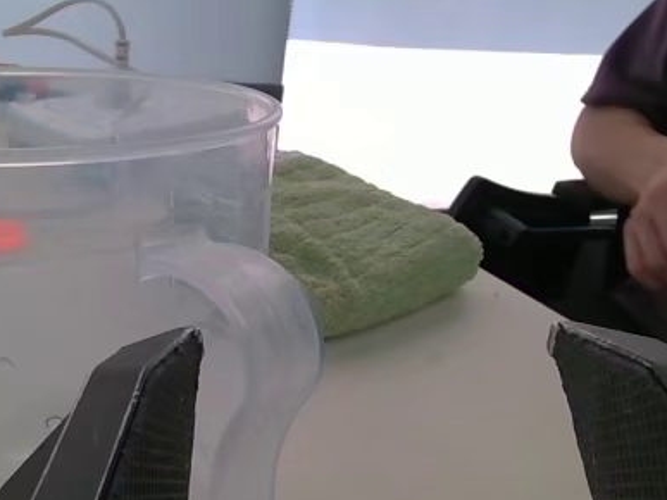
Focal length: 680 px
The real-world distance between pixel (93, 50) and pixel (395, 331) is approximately 62 centimetres.
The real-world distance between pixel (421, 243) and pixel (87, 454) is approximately 28 centimetres.
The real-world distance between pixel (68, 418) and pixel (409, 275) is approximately 26 centimetres.
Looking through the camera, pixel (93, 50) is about 78 centimetres away.
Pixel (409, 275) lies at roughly 32 centimetres from the camera.
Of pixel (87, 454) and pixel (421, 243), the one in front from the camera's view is pixel (87, 454).
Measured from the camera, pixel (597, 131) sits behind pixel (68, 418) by 68 centimetres.
